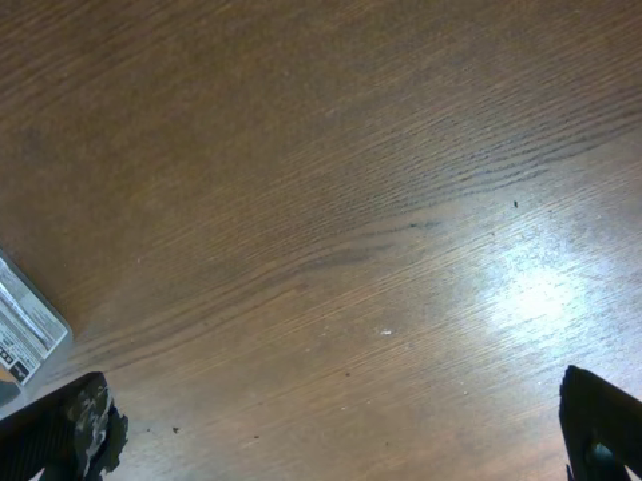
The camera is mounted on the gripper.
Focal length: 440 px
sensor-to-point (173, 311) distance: 29.6 centimetres
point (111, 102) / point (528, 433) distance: 39.3 centimetres
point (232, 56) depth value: 24.2 centimetres
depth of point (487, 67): 25.2 centimetres
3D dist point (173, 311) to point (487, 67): 25.3 centimetres
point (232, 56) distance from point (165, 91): 4.3 centimetres
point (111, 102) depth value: 24.6 centimetres
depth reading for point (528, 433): 35.6 centimetres
